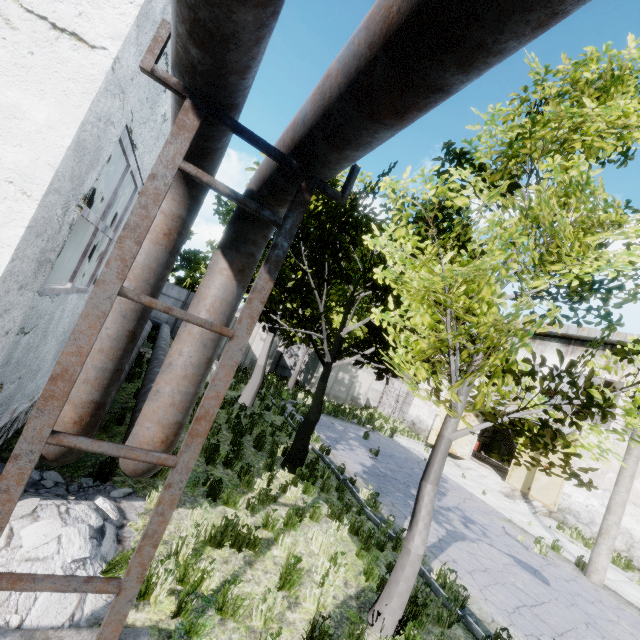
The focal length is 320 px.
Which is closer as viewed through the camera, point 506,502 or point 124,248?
point 124,248

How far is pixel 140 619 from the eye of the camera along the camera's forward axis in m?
3.48

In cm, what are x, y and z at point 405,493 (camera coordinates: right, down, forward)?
(299, 606, 1118)

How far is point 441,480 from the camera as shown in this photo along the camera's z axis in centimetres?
1516

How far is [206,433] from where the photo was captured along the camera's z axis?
102 inches

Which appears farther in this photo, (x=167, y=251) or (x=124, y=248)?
(x=167, y=251)

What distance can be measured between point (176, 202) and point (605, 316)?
6451 millimetres

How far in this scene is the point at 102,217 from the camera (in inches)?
207

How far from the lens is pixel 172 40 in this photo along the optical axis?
6.86ft

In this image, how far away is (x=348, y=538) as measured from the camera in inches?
268

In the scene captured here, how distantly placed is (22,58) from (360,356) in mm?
8458

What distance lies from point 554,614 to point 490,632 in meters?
2.97

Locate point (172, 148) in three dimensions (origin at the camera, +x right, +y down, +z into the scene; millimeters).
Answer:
(-1066, -1239, 2312)

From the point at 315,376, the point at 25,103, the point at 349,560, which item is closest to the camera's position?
the point at 25,103

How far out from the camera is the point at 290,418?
47.4ft

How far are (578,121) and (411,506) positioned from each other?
10442 mm

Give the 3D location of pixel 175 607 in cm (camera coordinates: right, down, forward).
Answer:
(-171, 339, 378)

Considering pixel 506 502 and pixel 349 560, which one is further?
pixel 506 502

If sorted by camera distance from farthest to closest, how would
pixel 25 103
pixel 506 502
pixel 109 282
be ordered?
1. pixel 506 502
2. pixel 25 103
3. pixel 109 282

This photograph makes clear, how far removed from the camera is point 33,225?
10.1 feet

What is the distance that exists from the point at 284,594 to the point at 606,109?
311 inches

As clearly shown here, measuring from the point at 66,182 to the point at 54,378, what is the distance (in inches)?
91.7

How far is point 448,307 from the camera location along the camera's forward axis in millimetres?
3975
